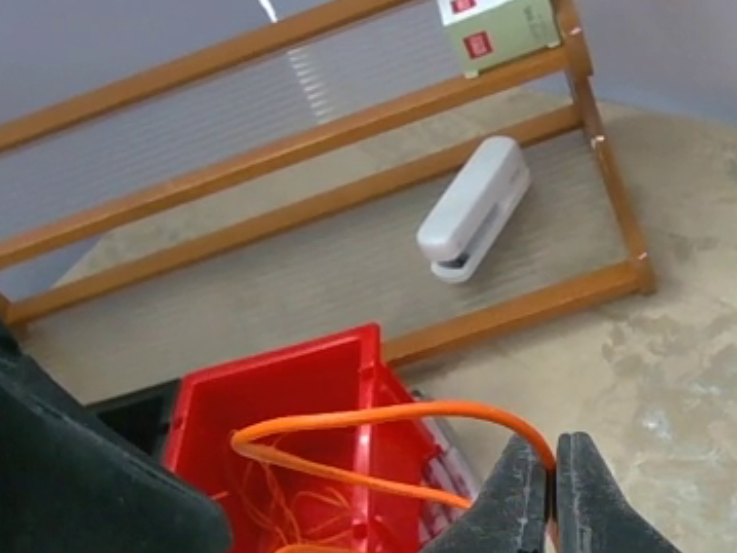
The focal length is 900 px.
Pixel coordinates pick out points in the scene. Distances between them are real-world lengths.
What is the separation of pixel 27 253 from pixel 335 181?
0.864ft

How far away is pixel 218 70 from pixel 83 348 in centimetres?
25.4

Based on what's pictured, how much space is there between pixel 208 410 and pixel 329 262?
7.64 inches

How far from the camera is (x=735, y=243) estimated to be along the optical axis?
53.4cm

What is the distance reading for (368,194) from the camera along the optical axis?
690 millimetres

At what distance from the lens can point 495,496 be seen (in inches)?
4.27

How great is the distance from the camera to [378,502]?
42.0 centimetres

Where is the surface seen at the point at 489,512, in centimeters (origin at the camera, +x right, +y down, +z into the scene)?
(1.4, 2.7, 10.1)

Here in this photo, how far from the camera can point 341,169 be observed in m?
0.761

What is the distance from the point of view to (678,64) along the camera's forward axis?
0.615 metres

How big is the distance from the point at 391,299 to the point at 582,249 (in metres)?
0.136

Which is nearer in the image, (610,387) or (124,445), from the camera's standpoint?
(124,445)

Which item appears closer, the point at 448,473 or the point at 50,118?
the point at 448,473

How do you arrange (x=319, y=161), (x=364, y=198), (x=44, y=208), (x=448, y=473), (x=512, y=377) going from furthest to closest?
(x=319, y=161) → (x=364, y=198) → (x=44, y=208) → (x=512, y=377) → (x=448, y=473)

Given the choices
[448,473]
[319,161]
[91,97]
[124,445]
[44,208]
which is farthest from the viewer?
[319,161]

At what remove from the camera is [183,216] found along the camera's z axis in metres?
0.804

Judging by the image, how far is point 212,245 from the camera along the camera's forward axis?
72.2cm

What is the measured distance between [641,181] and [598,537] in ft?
1.796

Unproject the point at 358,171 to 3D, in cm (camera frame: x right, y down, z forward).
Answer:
(-0.5, -8.3, 74.8)

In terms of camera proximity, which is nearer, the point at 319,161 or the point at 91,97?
the point at 91,97

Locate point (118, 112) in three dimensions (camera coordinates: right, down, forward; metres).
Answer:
(-0.154, -0.103, 0.627)

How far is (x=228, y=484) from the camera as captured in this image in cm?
51.2

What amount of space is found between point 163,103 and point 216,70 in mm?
40
